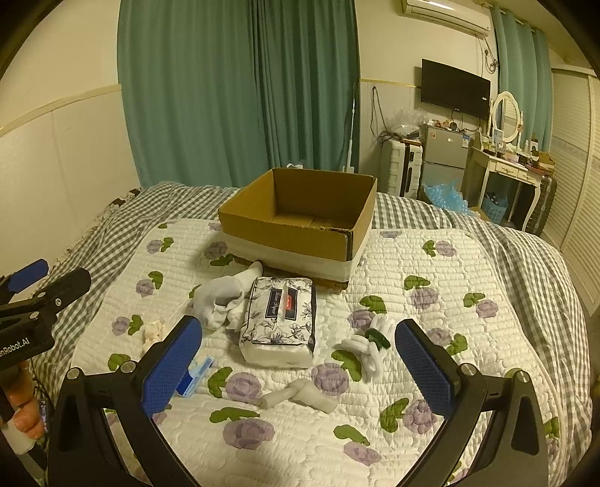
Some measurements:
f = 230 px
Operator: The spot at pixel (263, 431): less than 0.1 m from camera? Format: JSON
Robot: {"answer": false}
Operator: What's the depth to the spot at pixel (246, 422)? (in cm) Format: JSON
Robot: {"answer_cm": 17.4}
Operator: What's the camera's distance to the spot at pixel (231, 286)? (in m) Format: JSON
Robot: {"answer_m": 0.294}
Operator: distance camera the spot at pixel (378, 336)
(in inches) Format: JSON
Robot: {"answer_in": 10.2}
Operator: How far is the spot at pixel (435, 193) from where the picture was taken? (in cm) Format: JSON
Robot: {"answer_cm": 138.8}
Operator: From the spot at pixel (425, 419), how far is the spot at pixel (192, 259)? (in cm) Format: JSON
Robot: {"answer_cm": 47.4}
